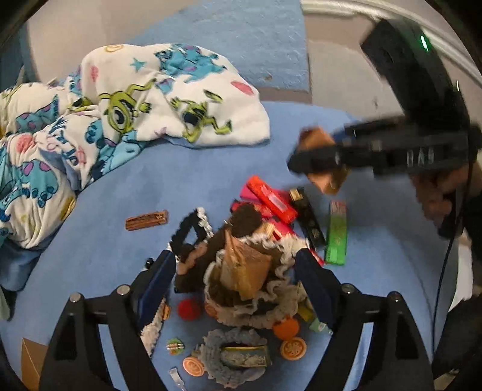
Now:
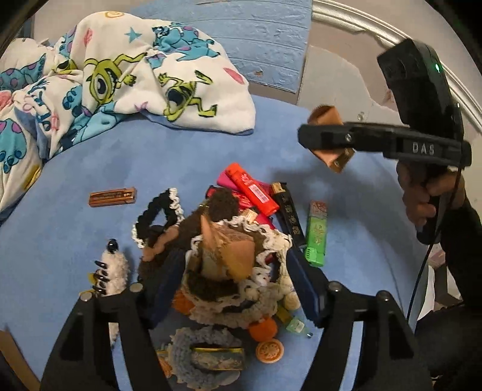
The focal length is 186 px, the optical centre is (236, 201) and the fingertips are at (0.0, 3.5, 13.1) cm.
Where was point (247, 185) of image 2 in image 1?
[267, 196]
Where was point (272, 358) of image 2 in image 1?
[295, 355]
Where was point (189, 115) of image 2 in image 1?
[207, 135]
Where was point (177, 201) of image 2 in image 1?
[205, 219]
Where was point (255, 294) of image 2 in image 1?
[275, 297]
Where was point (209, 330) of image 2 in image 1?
[237, 331]
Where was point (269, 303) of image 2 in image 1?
[289, 304]
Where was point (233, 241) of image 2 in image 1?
[247, 256]
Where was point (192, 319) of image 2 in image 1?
[220, 322]
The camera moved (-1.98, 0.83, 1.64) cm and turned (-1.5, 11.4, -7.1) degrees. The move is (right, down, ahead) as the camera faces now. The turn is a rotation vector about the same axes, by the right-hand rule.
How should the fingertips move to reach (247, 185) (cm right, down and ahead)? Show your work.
Match in image 1: (267, 196)
Lens distortion: small
With the camera's turn undone = (267, 196) rotated by (1.5, -11.4, 7.1) degrees = (230, 193)
Parallax in x = 230 - 247 = -17 px
Pixels from centre = 230 - 236 = -6 px
Depth = (focal length * move right - pixels from centre * move ahead) / parallax = (186 * (-1.98) - (-6) * 1.64) / (-17) = (-368.28 - (-9.84)) / (-17) = -358.44 / (-17) = 21.1 cm
Right of the camera = (x - centre x) * depth / focal length = (247 - 236) * 21.1 / 186 = 1.2 cm
Down from the camera = (y - centre y) * depth / focal length = (185 - 201) * 21.1 / 186 = -1.8 cm
From the fingertips = (right, down, depth) - fingertips = (1.2, -1.8, 21.1) - (0.0, 3.5, 13.1) = (1.2, -5.3, 8.0) cm
Between the fingers? no
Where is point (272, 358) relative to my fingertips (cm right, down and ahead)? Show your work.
Match in image 1: (295, 355)
Lens distortion: large, but it has little effect on this depth
With the camera's turn undone = (295, 355) rotated by (1.5, -11.4, 7.1) degrees = (238, 346)
Parallax in x = 238 - 272 = -34 px
Pixels from centre = 238 - 236 = 2 px
Depth = (focal length * move right - pixels from centre * move ahead) / parallax = (186 * (-1.98) - 2 * 1.64) / (-34) = (-368.28 - 3.28) / (-34) = -371.56 / (-34) = 10.9 cm
Right of the camera ≈ 2.9 cm
Down from the camera ≈ 12.8 cm
From the fingertips = (right, down, depth) - fingertips = (2.9, 12.8, 10.9) - (0.0, 3.5, 13.1) = (2.9, 9.3, -2.2) cm
Between the fingers? no
